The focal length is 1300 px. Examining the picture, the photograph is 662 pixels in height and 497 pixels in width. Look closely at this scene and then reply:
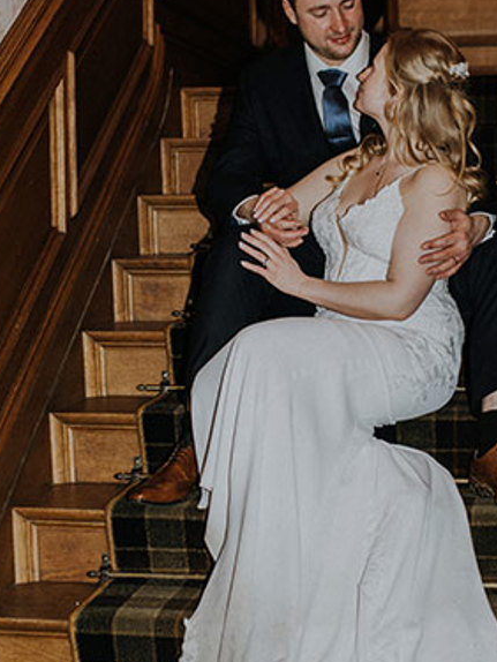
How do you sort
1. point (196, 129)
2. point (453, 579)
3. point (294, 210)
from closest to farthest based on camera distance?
point (453, 579) < point (294, 210) < point (196, 129)

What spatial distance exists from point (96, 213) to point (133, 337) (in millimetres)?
435

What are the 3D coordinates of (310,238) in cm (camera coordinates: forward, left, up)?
(336, -16, 24)

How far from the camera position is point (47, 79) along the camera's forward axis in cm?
349

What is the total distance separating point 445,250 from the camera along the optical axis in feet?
9.24

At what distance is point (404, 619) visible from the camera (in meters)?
2.40

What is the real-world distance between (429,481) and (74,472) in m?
1.13

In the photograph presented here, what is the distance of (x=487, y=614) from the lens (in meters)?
2.47

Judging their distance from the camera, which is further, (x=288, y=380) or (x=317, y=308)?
(x=317, y=308)

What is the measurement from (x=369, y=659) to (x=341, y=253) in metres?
1.03

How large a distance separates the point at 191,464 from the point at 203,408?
26 centimetres

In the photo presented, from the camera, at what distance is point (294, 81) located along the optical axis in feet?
11.9

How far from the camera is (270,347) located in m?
2.61

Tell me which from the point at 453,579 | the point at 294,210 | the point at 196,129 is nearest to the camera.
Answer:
the point at 453,579

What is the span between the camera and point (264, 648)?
7.86 ft

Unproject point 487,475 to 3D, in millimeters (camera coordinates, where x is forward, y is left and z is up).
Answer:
(2929, -542, -328)

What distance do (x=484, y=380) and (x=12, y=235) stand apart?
3.94 ft

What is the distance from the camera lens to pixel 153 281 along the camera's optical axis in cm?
386

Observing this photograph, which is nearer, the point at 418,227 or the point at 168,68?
the point at 418,227

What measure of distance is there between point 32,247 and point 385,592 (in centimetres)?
144

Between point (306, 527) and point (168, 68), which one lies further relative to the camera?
point (168, 68)

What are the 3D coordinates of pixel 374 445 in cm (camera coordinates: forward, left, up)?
(265, -26, -23)

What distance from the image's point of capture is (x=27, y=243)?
132 inches
